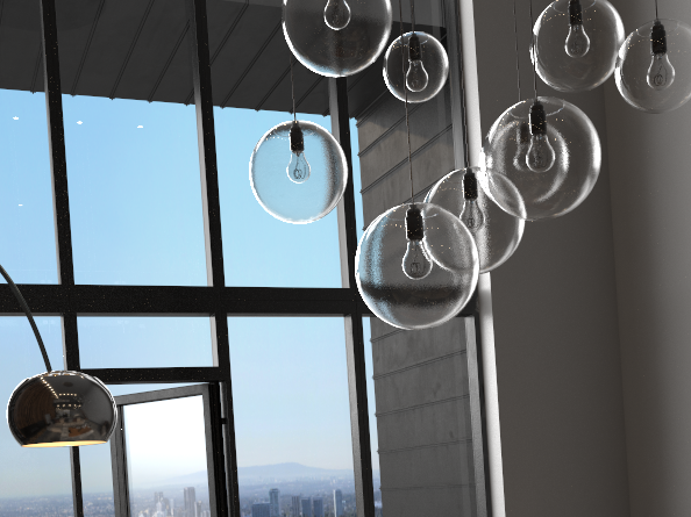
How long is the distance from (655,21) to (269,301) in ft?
13.3

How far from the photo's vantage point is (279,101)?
258 inches

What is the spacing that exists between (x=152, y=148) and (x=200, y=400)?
147cm

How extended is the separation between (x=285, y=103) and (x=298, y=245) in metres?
0.86

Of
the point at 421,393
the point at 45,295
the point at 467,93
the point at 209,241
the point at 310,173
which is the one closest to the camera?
the point at 310,173

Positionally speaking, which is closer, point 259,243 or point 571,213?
point 259,243

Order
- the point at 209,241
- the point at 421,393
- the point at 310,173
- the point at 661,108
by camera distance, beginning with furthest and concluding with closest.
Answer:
the point at 421,393, the point at 209,241, the point at 310,173, the point at 661,108

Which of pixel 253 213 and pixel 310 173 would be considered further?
pixel 253 213

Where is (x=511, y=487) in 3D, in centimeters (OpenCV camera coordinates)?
(105, 142, 628)

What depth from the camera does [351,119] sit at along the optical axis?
6725 mm

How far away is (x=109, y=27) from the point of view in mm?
6258

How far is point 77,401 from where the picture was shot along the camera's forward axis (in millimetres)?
2908

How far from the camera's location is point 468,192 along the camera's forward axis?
2313 millimetres

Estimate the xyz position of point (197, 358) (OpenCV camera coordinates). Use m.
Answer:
(-0.87, 0.58, 5.99)

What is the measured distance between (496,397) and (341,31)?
4439 millimetres

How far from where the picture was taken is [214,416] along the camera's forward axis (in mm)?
5936

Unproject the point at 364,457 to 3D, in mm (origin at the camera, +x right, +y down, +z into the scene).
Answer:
(118, 1193, 6130)

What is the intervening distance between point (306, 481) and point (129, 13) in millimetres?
2888

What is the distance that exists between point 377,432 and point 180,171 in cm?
195

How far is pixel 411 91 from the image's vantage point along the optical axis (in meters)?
2.71

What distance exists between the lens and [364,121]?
6757 millimetres

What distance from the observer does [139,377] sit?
5730 mm

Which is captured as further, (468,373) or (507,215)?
(468,373)
